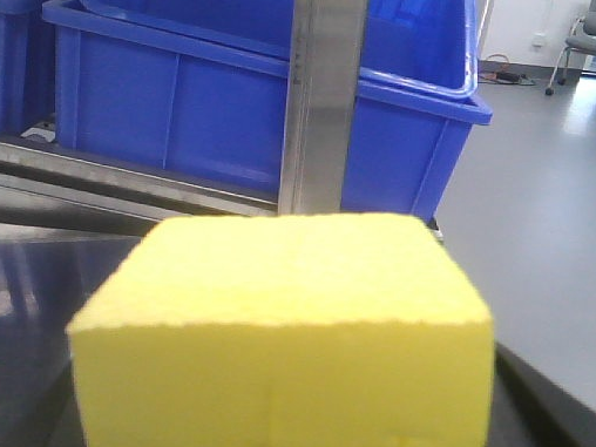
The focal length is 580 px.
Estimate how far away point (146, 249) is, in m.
0.09
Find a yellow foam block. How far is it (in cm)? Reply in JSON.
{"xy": [282, 361], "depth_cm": 7.3}
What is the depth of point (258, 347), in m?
0.07
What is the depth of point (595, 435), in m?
0.08
